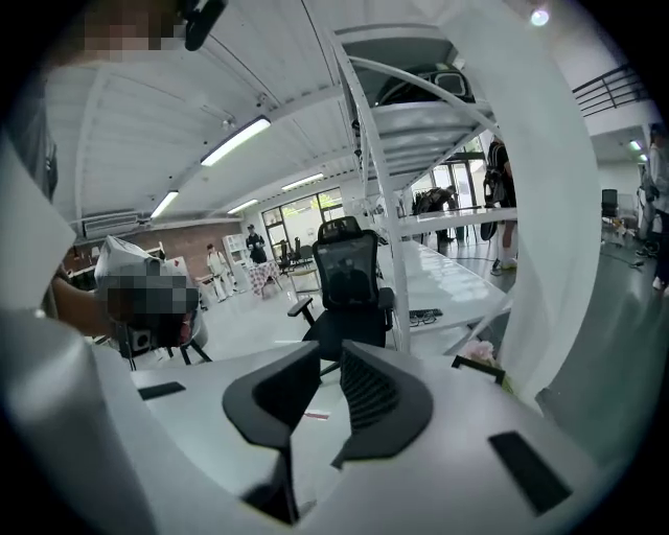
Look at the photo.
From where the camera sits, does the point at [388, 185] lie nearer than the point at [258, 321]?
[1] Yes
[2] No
[1]
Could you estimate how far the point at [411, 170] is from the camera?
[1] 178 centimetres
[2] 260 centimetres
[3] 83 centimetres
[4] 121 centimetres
[4]
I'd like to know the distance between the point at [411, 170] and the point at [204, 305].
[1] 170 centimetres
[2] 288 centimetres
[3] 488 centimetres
[3]
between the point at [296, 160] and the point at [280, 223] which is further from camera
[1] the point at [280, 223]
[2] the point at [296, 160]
[1]
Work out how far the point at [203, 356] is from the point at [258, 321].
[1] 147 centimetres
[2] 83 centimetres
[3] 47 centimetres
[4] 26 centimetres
[1]
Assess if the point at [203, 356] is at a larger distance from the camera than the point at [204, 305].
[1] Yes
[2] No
[2]
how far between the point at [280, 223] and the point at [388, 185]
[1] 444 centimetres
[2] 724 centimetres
[1]
